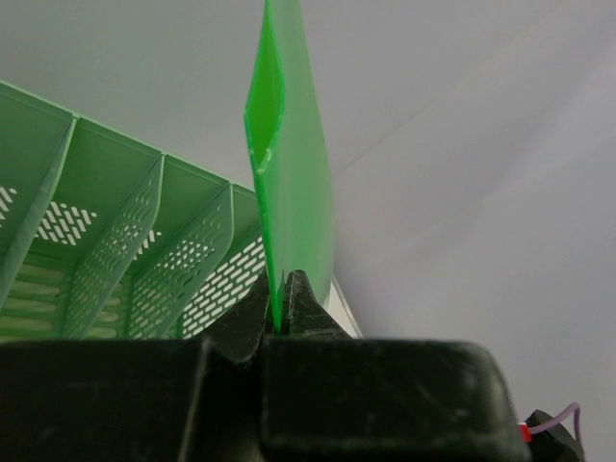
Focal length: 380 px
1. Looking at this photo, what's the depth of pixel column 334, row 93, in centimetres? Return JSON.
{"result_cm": 65.0}
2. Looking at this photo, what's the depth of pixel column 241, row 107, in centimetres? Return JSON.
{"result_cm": 57.9}
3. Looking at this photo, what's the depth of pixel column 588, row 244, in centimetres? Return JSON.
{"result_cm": 67.5}
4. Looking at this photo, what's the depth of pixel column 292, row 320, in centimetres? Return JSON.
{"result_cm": 9.3}
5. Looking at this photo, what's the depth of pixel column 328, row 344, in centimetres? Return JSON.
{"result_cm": 3.5}
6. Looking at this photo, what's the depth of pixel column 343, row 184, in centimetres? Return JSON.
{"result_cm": 98.2}
